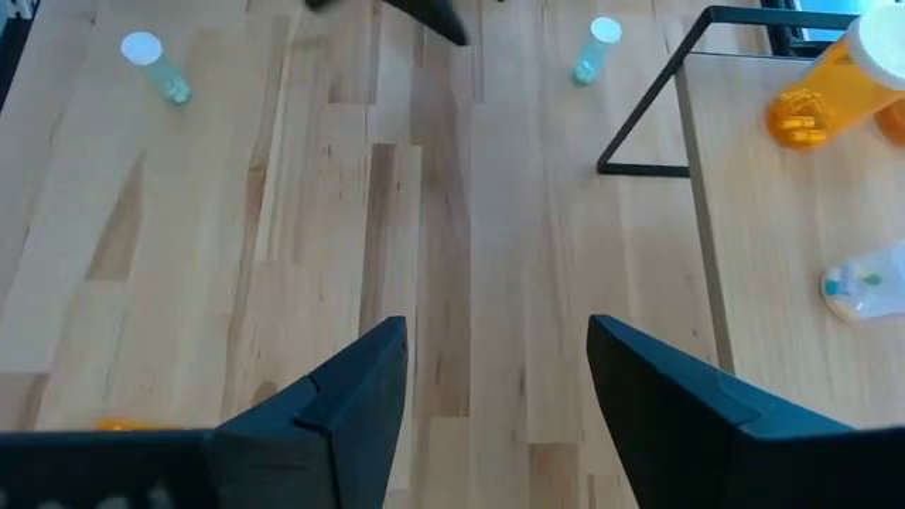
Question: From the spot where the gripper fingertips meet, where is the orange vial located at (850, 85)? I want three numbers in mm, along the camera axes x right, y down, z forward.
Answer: (177, -102, 110)

